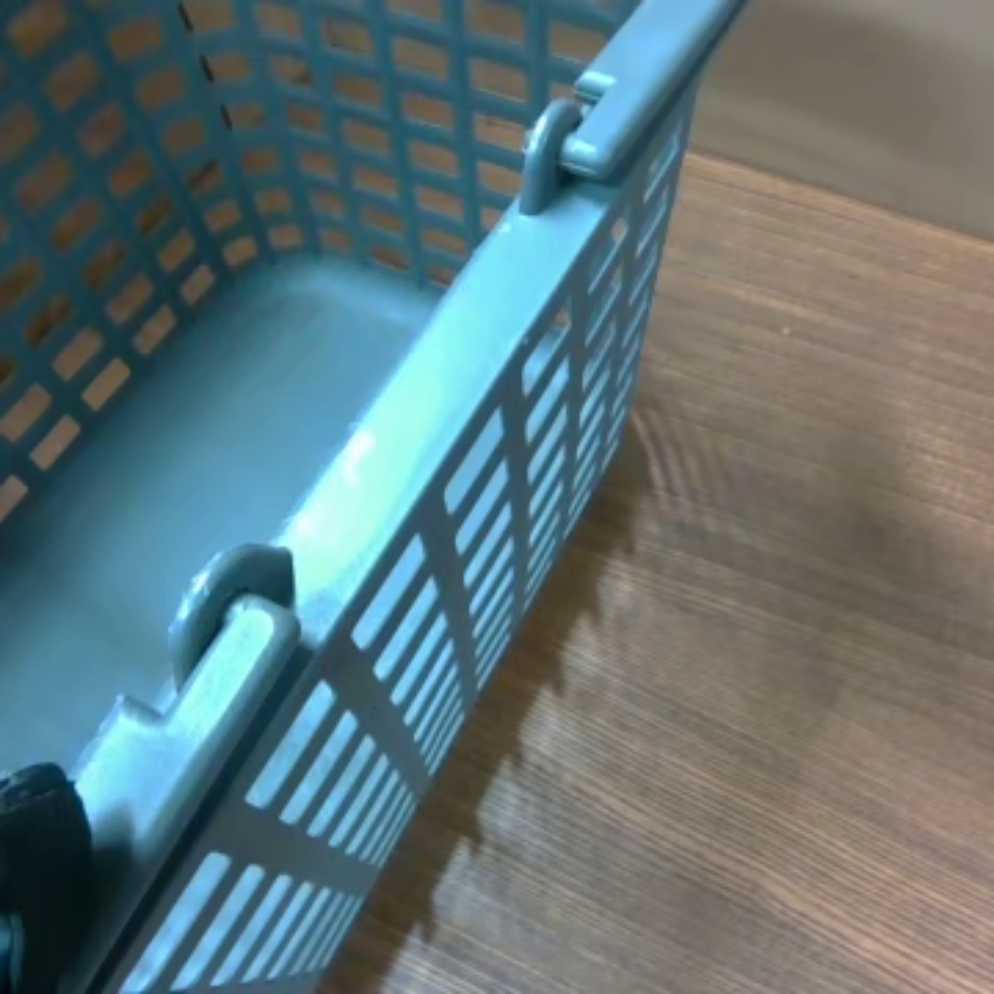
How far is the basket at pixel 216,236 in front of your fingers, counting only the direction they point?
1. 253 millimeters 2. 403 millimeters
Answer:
2
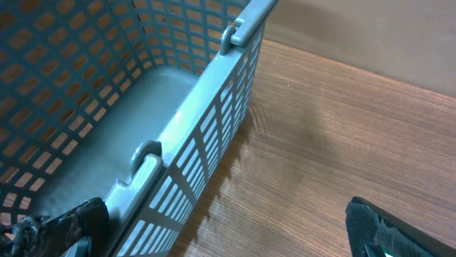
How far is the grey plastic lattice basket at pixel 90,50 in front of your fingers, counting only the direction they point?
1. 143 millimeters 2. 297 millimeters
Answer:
2
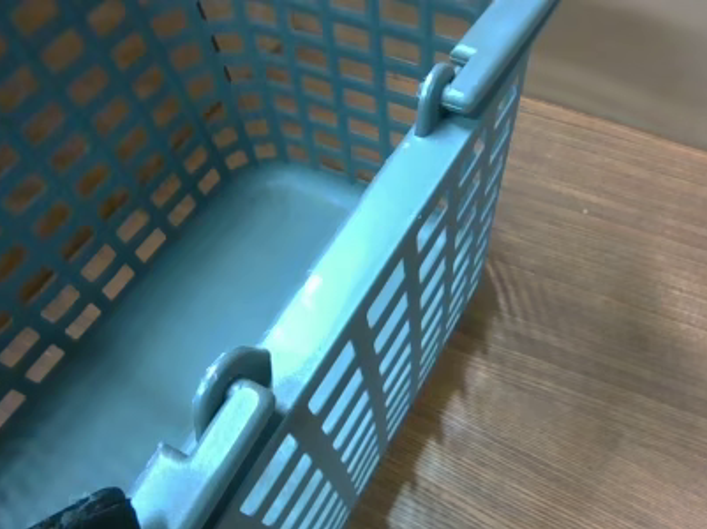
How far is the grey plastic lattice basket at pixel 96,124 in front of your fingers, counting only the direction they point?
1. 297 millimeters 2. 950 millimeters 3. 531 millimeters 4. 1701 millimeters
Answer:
1
